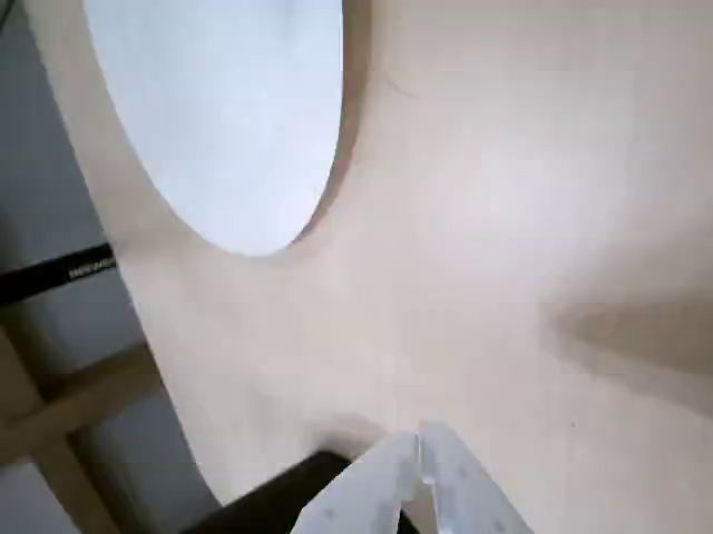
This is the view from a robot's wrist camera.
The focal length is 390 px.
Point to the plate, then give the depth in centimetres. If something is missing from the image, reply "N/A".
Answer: x=222, y=111, 17.4 cm
